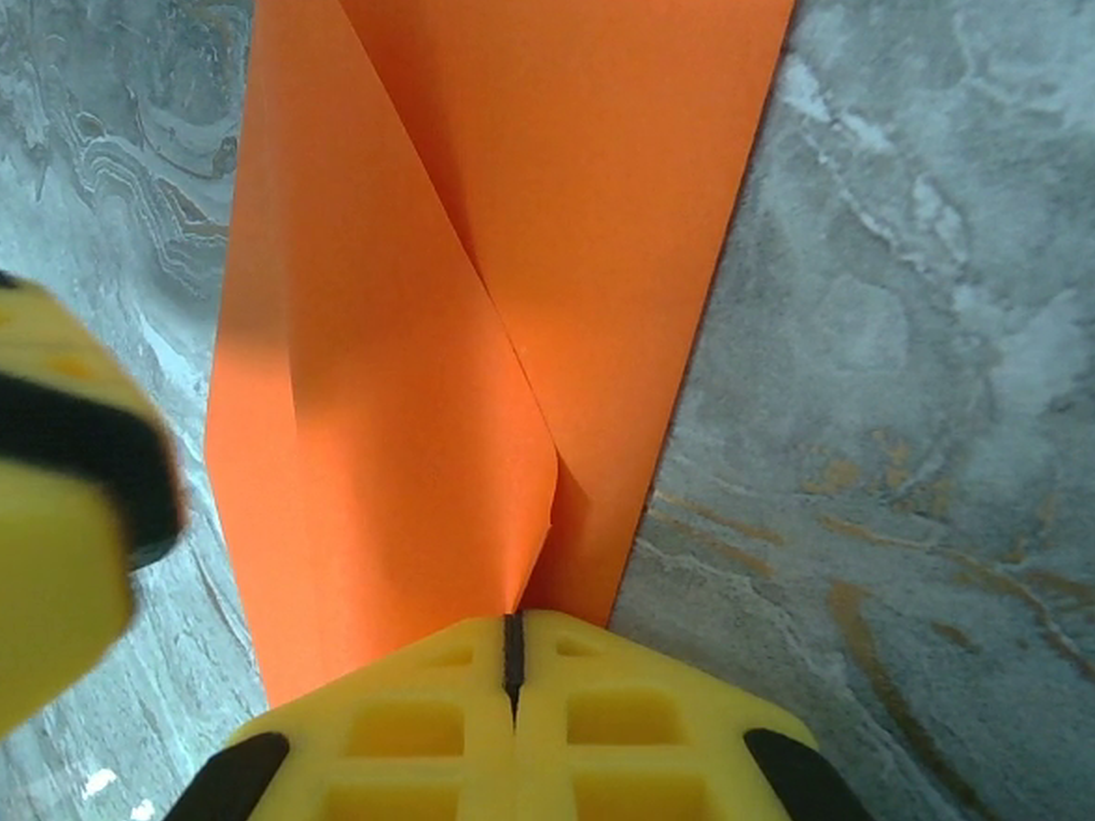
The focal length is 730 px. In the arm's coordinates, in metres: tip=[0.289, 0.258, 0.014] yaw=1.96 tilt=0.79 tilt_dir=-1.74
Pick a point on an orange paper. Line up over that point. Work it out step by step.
Orange paper: pixel (498, 133)
Spot straight below the gripper: (533, 642)
Offset right in the image ≈ 0.000 m
Offset up in the image ≈ 0.065 m
Image right, in the arm's axes = (cos(yaw), sin(yaw)) = (cos(1.96), sin(1.96)) = (-0.379, 0.925)
Image up, in the arm's axes = (-sin(yaw), cos(yaw)) = (-0.925, -0.379)
Move = offset right · image right + offset up · image up = 0.000 · (-0.379, 0.925) + 0.065 · (-0.925, -0.379) = (-0.060, -0.025) m
Goal = tip + move = (0.289, 0.258) + (-0.060, -0.025) = (0.229, 0.233) m
Length of the move = √((-0.060)² + (-0.025)²) = 0.065 m
Lined up already (within 0.02 m)? 0.065 ≥ 0.02, so no
